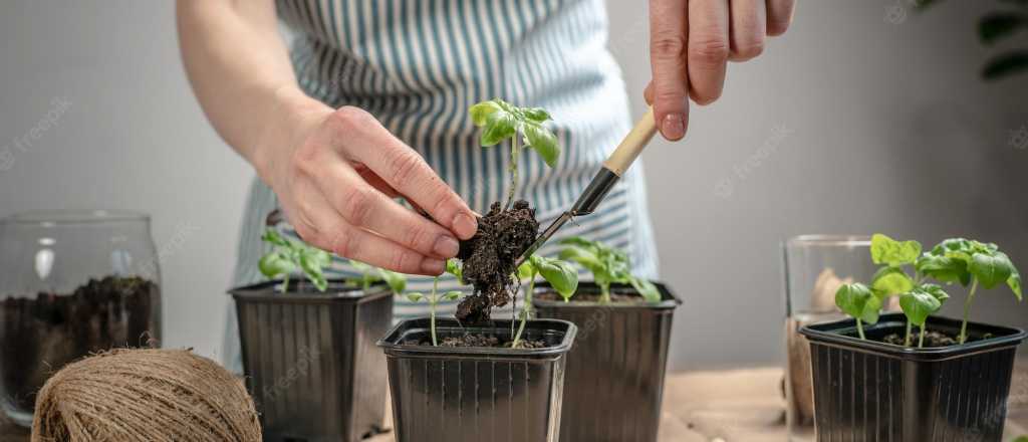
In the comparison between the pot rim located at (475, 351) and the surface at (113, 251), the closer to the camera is the pot rim located at (475, 351).
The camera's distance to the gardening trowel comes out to 659 millimetres.
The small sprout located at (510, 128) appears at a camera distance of 643 millimetres.
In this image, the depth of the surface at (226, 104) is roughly 834 millimetres.
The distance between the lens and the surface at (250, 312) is 794 millimetres.
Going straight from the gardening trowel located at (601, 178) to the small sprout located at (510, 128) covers 57 millimetres.
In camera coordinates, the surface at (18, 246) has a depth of 838 millimetres.
